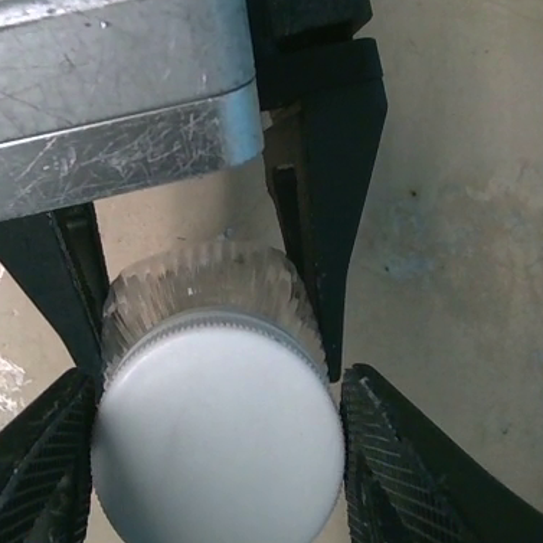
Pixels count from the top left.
Input: How far from the tips of my gripper is the white cap near (218, 438)?
Output: 0.013 m
